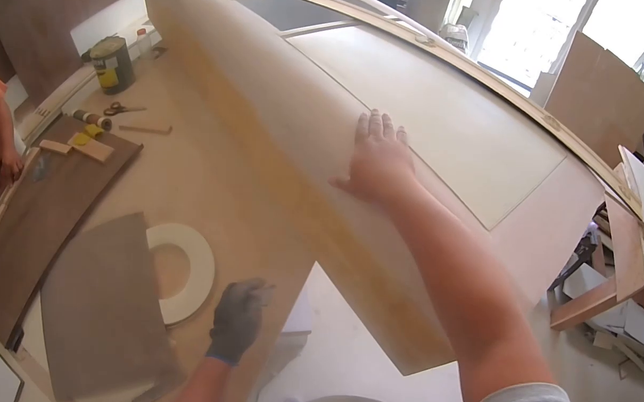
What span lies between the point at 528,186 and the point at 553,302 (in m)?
1.422

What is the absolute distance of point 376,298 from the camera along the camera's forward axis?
24.52 inches

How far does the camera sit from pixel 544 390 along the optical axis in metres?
0.187

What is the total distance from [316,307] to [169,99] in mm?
1050

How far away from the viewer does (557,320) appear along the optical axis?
4.583ft

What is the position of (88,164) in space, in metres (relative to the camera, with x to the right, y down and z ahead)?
(-0.753, -0.140, 0.854)

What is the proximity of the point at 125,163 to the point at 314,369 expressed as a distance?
3.235ft

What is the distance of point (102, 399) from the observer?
0.517 metres

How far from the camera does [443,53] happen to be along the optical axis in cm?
69.3

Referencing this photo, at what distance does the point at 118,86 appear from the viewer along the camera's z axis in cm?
114.6

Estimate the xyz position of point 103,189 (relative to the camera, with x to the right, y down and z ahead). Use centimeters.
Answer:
(-65.8, -5.2, 82.7)

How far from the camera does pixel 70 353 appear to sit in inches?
21.31

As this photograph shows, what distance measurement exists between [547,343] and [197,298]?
164.3 centimetres

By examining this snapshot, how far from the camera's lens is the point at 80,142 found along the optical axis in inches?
35.02

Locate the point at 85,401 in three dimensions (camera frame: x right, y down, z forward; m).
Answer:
(-0.561, 0.448, 0.498)

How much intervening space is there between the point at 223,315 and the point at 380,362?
0.732 metres

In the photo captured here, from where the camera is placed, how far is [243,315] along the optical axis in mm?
542
